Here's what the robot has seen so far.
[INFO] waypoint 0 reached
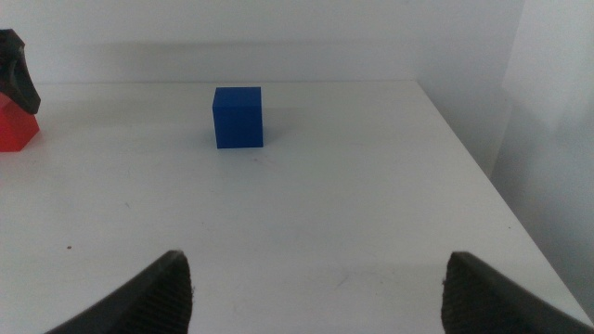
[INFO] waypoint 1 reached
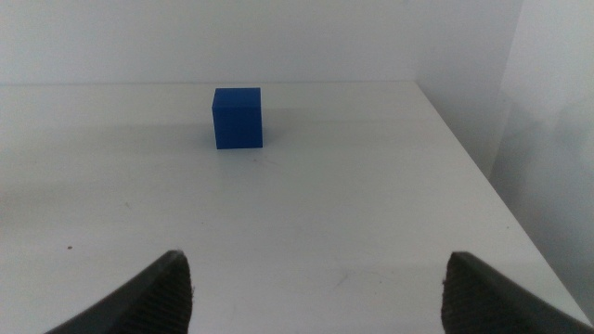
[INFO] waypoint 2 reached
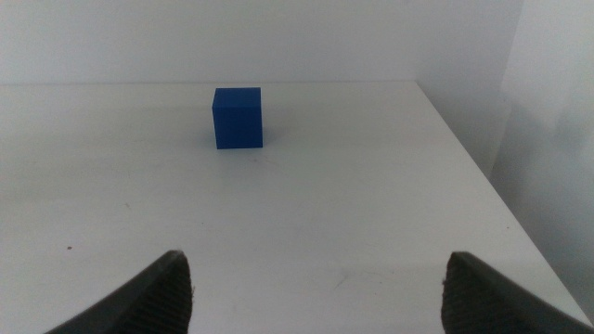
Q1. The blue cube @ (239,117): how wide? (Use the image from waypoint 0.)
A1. In reality, the blue cube @ (239,117) is 5.1cm wide.

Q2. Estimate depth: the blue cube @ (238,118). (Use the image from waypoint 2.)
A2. The blue cube @ (238,118) has a depth from the camera of 44.9cm.

